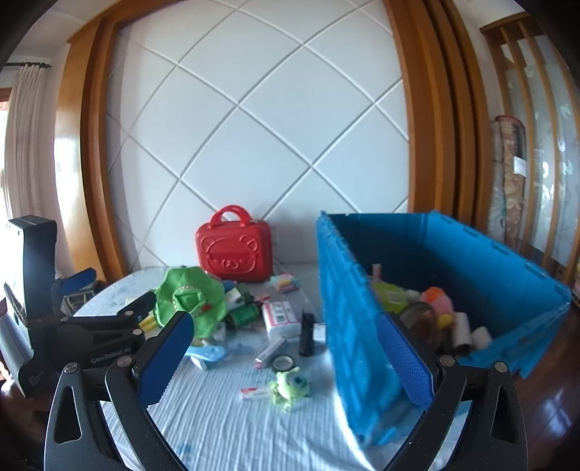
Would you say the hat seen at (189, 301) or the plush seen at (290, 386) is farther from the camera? The hat
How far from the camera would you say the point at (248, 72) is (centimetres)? 72.9 cm
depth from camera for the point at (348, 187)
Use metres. 0.907 m
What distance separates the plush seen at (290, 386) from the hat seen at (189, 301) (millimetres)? 354 mm
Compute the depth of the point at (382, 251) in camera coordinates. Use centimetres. 66.5 cm
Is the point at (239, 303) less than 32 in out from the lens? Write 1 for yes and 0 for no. 1
